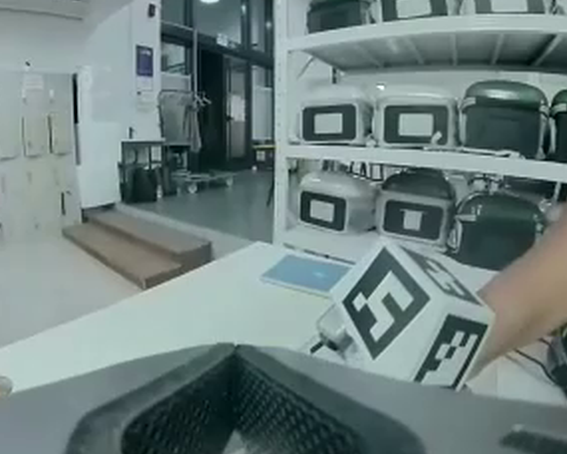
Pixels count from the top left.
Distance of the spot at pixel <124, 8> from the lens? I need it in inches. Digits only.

126.6

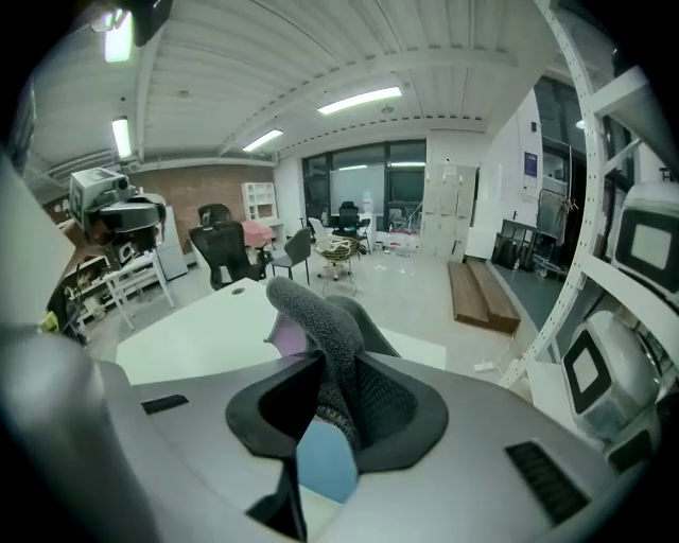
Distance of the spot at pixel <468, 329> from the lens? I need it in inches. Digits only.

51.1

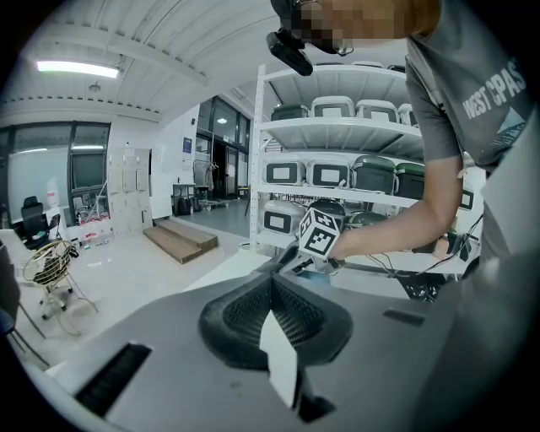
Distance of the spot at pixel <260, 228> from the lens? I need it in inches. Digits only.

40.1

